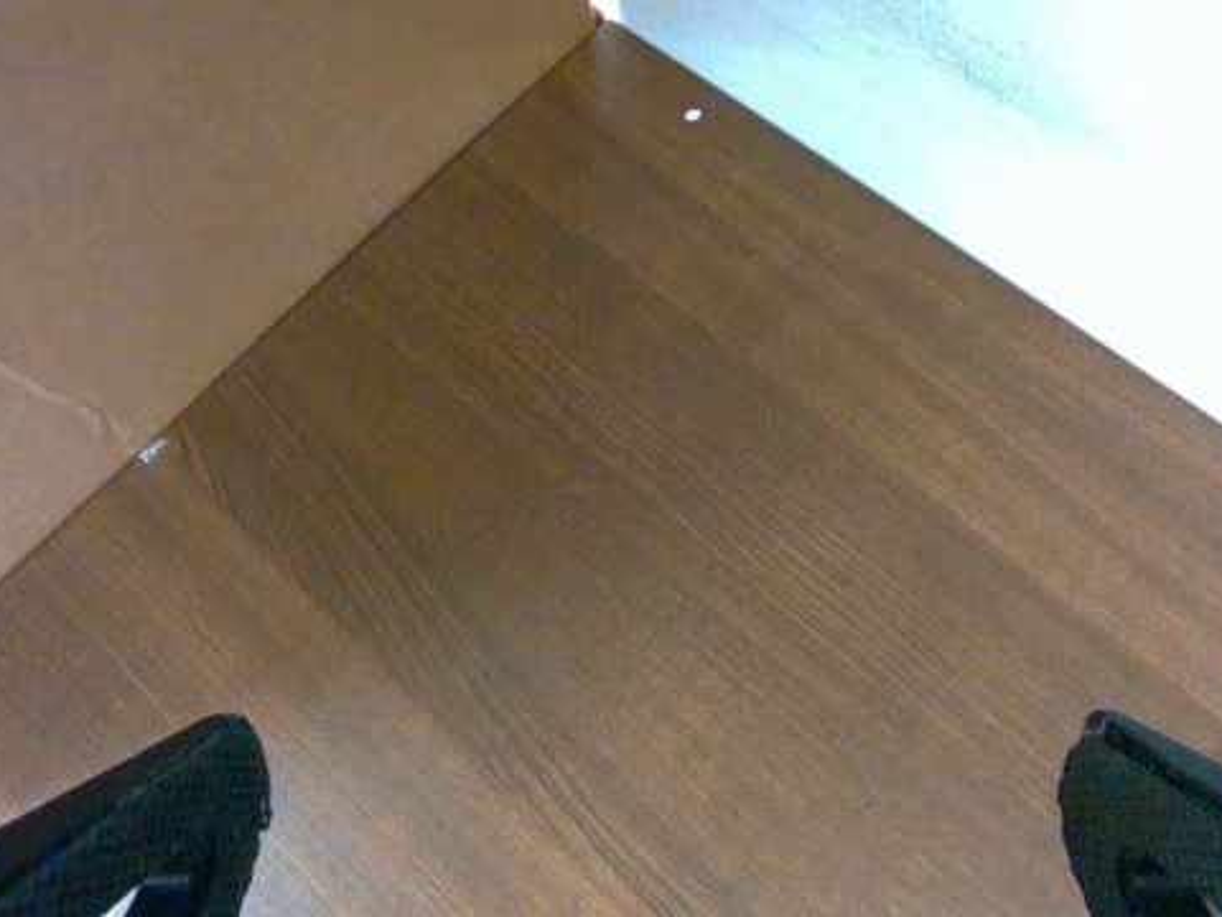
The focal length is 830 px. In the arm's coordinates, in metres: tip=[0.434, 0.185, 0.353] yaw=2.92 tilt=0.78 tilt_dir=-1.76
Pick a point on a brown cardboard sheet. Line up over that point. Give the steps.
Brown cardboard sheet: pixel (136, 156)
Going straight down, the gripper lands at: (693, 744)
Gap right in the picture ≈ -0.268 m
Gap up in the picture ≈ 0.261 m
Picture right, in the arm's axes = (cos(yaw), sin(yaw)) = (cos(2.92), sin(2.92)) = (-0.976, 0.220)
Picture up, in the arm's axes = (-sin(yaw), cos(yaw)) = (-0.220, -0.976)
Move = gap right × picture right + gap up × picture up = -0.268 × (-0.976, 0.220) + 0.261 × (-0.220, -0.976) = (0.204, -0.314) m
New position = tip + move = (0.434, 0.185) + (0.204, -0.314) = (0.638, -0.129) m
Length of the move = √(0.204² + (-0.314)²) = 0.374 m
Lined up before the move (within 0.02 m)? 0.374 ≥ 0.02, so no
